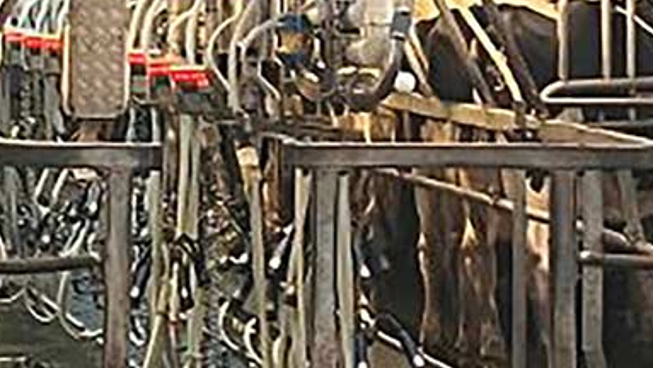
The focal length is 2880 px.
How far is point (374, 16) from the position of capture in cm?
728

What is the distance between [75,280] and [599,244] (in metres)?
5.75

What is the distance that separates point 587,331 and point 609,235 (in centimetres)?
74

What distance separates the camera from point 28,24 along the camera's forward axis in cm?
1205

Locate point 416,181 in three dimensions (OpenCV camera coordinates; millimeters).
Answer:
(265, -8, 8470)

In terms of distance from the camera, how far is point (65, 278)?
12.6 metres

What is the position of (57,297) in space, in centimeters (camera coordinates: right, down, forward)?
(-119, 50, 1271)

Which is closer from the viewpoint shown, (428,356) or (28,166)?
(28,166)

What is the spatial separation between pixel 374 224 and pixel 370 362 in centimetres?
56

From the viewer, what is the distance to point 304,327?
7654 millimetres

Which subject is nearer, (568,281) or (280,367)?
(568,281)

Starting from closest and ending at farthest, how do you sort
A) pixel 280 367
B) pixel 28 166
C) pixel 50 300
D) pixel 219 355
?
1. pixel 28 166
2. pixel 280 367
3. pixel 219 355
4. pixel 50 300

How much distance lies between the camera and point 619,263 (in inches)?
282

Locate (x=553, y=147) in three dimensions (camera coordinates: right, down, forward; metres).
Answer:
(0.54, -0.09, 6.82)

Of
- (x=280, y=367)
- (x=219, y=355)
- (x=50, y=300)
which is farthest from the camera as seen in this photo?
(x=50, y=300)

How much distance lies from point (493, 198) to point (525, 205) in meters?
0.52

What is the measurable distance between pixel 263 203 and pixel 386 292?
5.00ft

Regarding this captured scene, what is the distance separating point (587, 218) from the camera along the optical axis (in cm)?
751

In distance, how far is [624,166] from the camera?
6.81 meters

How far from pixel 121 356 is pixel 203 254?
7.60 feet

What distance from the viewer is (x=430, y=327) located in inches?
368

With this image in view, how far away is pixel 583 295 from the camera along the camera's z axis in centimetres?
740

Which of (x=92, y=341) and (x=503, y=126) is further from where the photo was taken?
(x=92, y=341)
